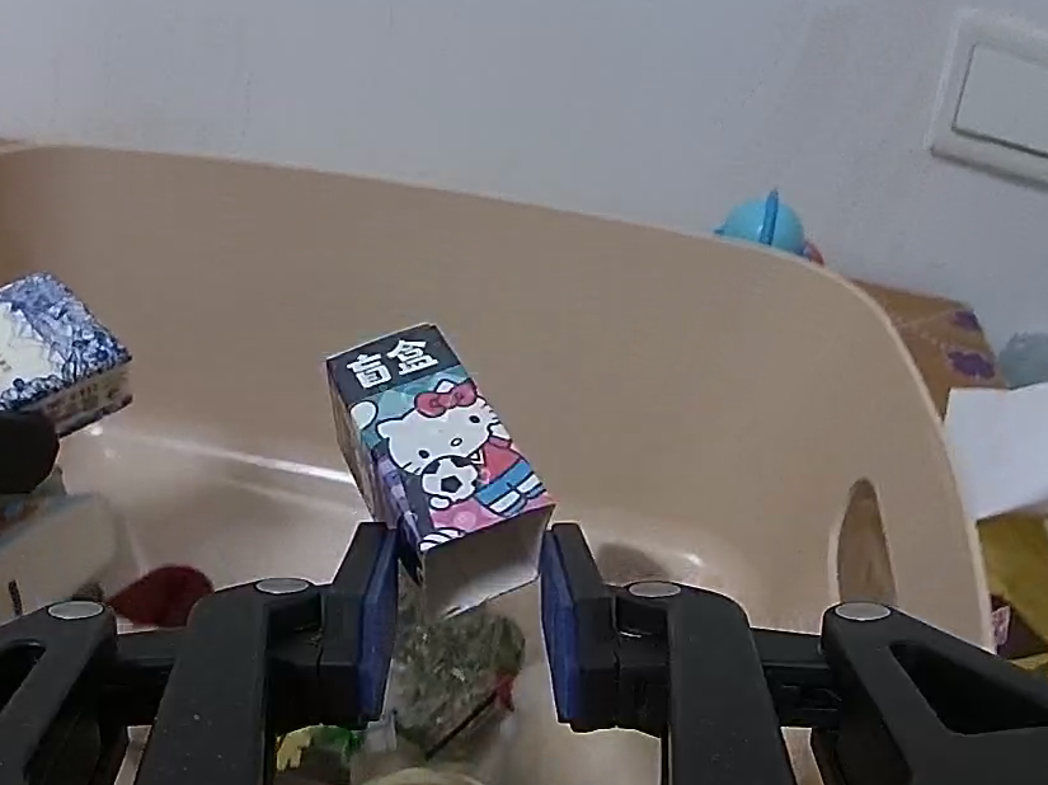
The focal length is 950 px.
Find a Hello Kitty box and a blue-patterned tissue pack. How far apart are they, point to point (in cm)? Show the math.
Hello Kitty box: pixel (432, 455), depth ≈ 14.6 cm
Blue-patterned tissue pack: pixel (23, 346), depth ≈ 20.4 cm
Difference in the image plane ≈ 10.0 cm
Depth difference = 20.4 − 14.6 = 5.8 cm
Total distance = √(difference in the image plane² + depth difference²) = √(10.0² + 5.8²) = 11.6 cm
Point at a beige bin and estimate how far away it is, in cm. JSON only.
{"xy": [701, 398], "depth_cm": 27.5}
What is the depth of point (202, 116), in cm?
58.9
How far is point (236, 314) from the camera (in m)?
0.31
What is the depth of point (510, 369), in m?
0.29
